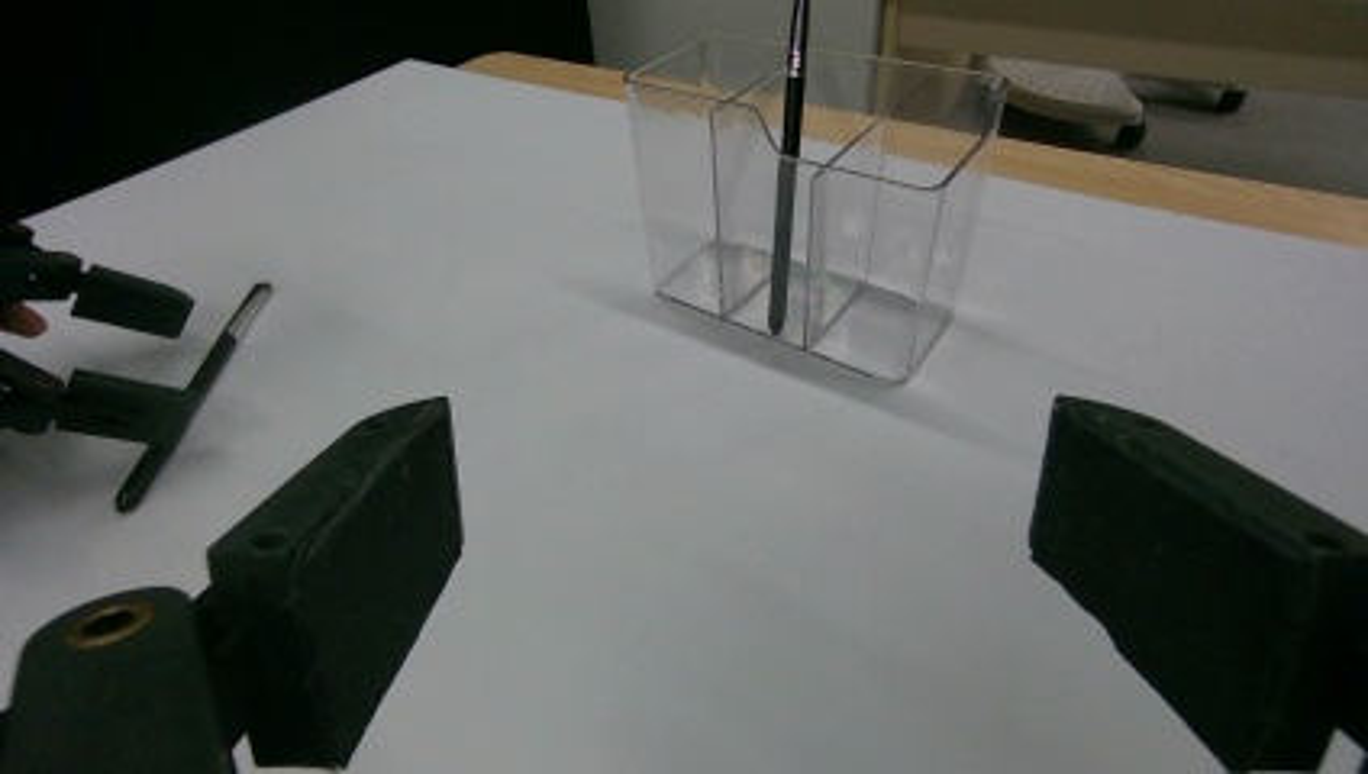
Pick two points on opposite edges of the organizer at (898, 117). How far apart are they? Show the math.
True size ≈ 11.2 cm
Edge pixels: (758, 330), (823, 54)
Size in the image = √((823 - 758)² + (330 - 54)²) = 284 px
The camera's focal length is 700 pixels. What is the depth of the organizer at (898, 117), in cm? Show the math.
Depth = focal length · true size / size in the image = 700 · 11.2 / 284 = 27.6 cm
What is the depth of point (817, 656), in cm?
20.0
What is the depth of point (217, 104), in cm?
114.7
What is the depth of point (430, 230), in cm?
39.7
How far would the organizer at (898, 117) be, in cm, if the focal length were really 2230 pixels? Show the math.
Depth = focal length · true size / size in the image = 2230 · 11.2 / 284 = 87.9 cm
